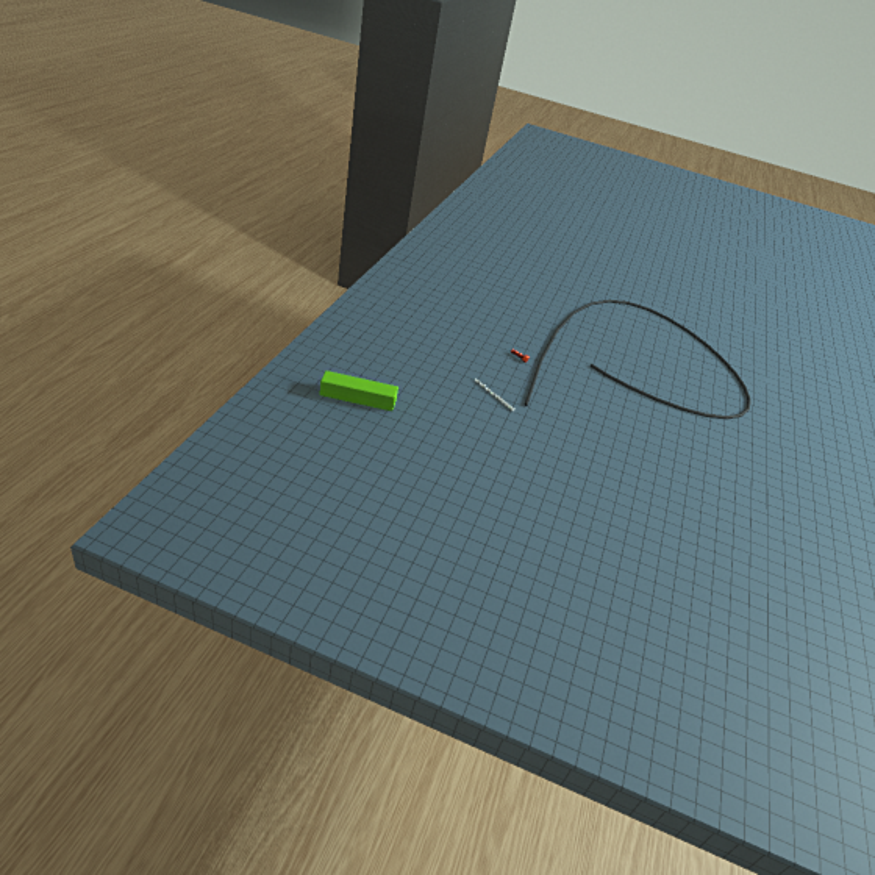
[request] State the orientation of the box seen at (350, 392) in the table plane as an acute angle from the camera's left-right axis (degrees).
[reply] 8
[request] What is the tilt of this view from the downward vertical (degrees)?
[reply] 50
